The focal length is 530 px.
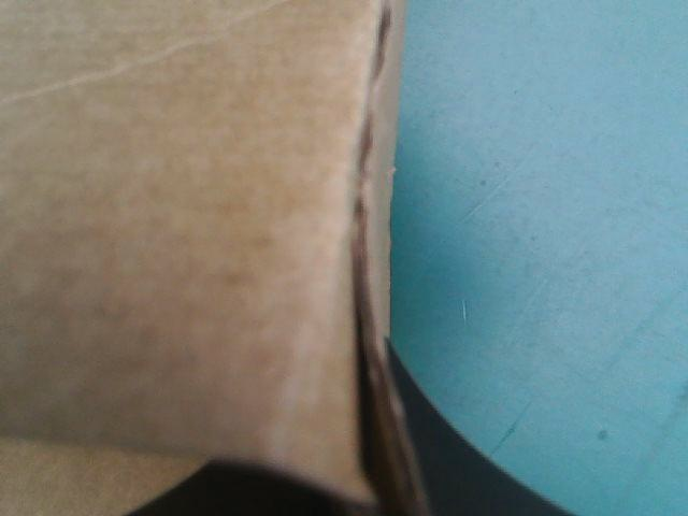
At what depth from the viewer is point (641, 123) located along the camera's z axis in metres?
0.214

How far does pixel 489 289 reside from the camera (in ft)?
0.744

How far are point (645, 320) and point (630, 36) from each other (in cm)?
11.4

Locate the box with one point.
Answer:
(184,215)

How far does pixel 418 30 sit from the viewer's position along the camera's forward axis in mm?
225

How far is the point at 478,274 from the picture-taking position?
0.227 meters

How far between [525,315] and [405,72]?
115mm

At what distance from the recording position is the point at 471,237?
8.93 inches

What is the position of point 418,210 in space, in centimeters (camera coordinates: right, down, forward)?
(3.3, -1.0, 22.9)

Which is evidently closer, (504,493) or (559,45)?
(504,493)

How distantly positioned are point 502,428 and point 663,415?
0.211 ft

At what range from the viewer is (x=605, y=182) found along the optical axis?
0.712 ft

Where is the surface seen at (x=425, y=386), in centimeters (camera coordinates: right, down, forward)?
(3.6, 6.7, 23.4)

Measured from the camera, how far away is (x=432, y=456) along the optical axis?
0.073m

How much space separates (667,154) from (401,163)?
10.5cm

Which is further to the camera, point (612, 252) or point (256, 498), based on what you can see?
point (612, 252)

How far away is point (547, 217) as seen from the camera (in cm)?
22.1

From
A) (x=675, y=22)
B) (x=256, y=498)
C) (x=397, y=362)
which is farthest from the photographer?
(x=675, y=22)
